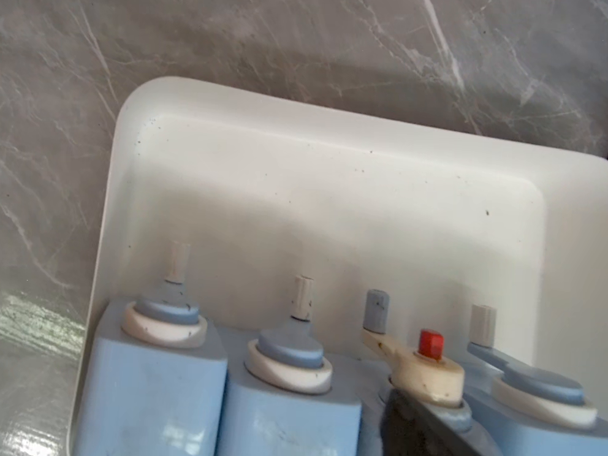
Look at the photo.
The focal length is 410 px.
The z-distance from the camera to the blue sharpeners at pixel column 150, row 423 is 14.9 centimeters.
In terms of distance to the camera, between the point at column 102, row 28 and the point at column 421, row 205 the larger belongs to the point at column 421, row 205.
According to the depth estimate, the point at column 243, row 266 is 23.6 centimeters from the camera.
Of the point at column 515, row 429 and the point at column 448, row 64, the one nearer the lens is the point at column 515, row 429.
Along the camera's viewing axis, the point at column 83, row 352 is 16.9 centimeters out.
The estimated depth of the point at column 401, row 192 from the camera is 26.7 centimeters.
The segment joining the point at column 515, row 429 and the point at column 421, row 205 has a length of 11.2 centimeters.
